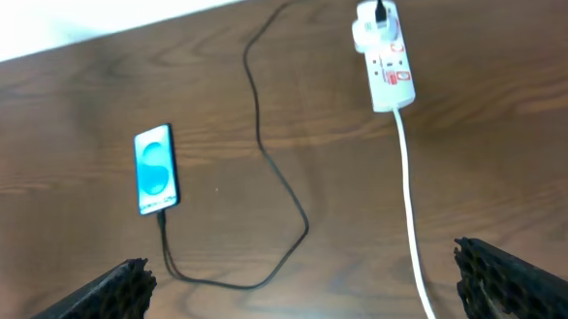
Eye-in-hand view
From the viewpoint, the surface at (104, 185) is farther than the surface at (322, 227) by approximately 11.9 cm.
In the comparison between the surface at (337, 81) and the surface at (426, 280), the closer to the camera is the surface at (426, 280).
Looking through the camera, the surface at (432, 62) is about 50.6 cm away.
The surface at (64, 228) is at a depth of 57.5 cm.
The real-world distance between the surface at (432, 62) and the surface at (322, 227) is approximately 32.1 cm.
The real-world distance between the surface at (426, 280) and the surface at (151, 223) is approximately 43.4 cm.
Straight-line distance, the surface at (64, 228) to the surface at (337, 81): 55.5 cm.
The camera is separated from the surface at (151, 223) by 53.5 cm.
